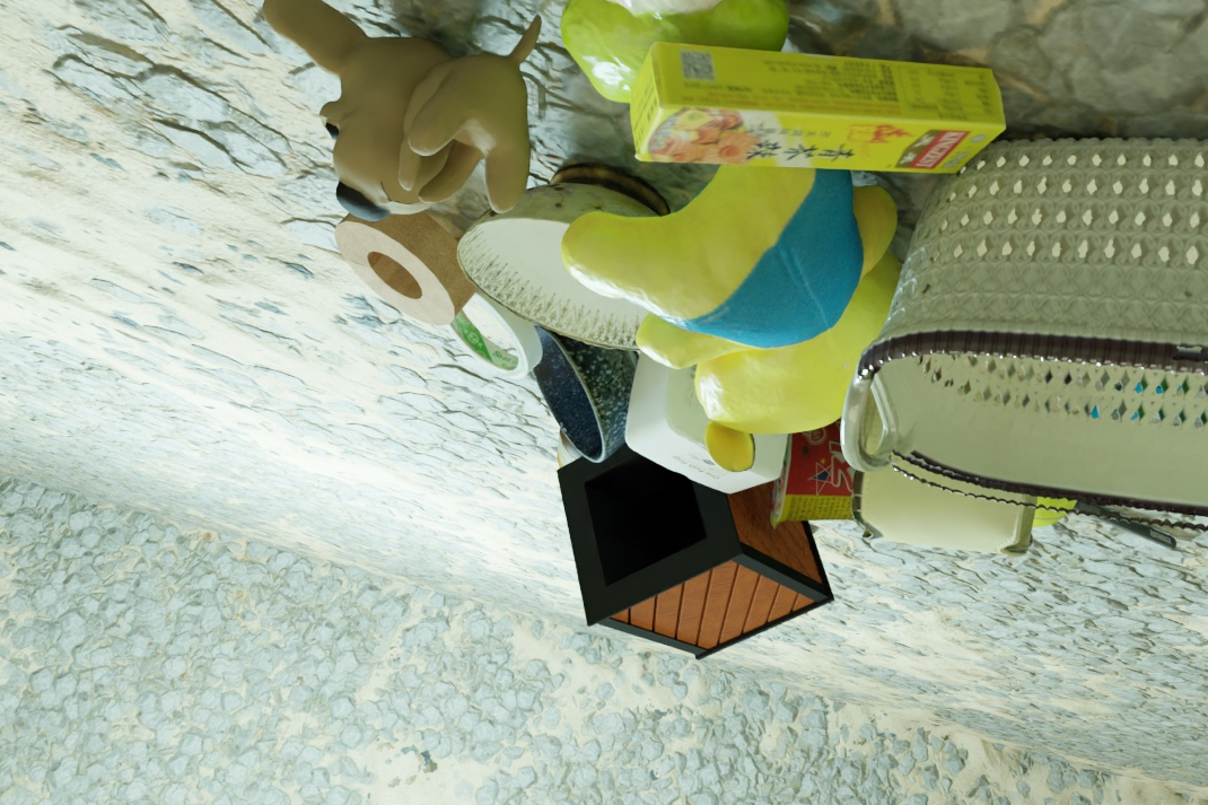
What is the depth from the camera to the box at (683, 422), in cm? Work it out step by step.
Opposite edges: (630, 396), (782, 467)
Real span across the view ≈ 12.0 cm
Apparent span = sqrt((782 - 630)^2 + (467 - 396)^2) = 168 px
Focal length ≈ 1040 px
Distance = focal length * real span / apparent span = 1040 * 12.0 / 168 = 74.3 cm
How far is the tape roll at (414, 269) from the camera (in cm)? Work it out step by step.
Opposite edges: (345, 216), (451, 321)
Real span across the view ≈ 9.8 cm
Apparent span = sqrt((451 - 345)^2 + (321 - 216)^2) = 149 px
Distance = focal length * real span / apparent span = 1040 * 9.8 / 149 = 68.4 cm
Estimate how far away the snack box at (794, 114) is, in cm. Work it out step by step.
Opposite edges: (630, 100), (1005, 116)
Real span across the view ≈ 15.0 cm
Apparent span = sqrt((1005 - 630)^2 + (116 - 100)^2) = 375 px
Distance = focal length * real span / apparent span = 1040 * 15.0 / 375 = 41.6 cm
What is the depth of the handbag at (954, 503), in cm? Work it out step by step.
Opposite edges: (853, 492), (1032, 524)
Real span across the view ≈ 12.4 cm
Apparent span = sqrt((1032 - 853)^2 + (524 - 492)^2) = 182 px
Distance = focal length * real span / apparent span = 1040 * 12.4 / 182 = 70.9 cm
